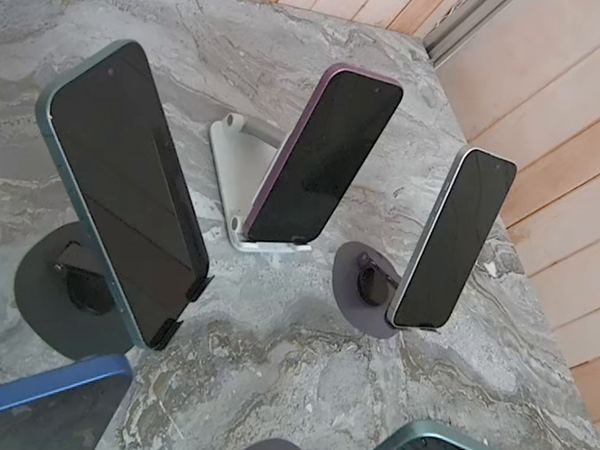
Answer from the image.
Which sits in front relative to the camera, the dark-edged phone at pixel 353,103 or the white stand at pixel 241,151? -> The dark-edged phone is nearer the lens.
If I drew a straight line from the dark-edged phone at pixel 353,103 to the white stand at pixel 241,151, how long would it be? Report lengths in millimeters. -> My estimate is 128 millimeters.
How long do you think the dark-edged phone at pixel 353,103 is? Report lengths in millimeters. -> It comes to about 145 millimeters.
